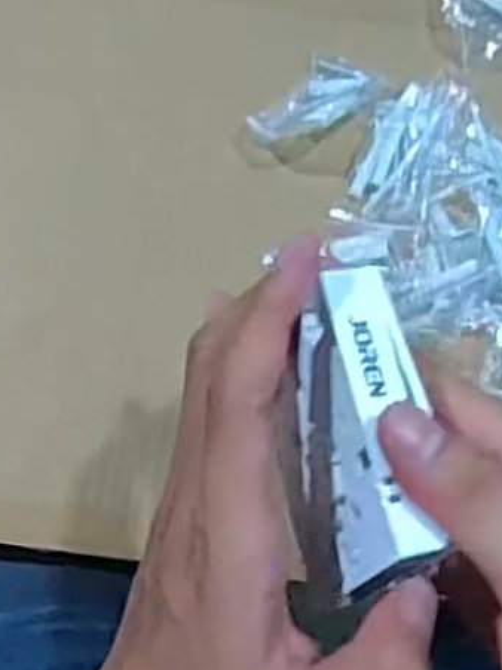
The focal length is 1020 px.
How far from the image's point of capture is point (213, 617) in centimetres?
28.1

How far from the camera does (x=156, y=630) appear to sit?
303 millimetres

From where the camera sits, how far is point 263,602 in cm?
27.9

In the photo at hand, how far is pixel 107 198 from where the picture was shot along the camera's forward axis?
1.602ft

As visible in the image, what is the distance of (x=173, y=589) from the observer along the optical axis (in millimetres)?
294

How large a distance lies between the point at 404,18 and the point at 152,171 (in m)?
0.144

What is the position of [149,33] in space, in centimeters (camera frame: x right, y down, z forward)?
(-4.6, -13.7, 50.9)

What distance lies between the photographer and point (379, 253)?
46.9 centimetres

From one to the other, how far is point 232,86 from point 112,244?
0.094m

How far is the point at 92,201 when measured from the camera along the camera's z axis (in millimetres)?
489

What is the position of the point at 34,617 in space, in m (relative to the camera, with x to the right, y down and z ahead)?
(-0.100, 0.130, 0.464)

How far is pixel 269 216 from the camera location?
480mm

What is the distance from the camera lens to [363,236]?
473mm

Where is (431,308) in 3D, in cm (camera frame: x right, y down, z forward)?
(8.1, -1.1, 45.7)
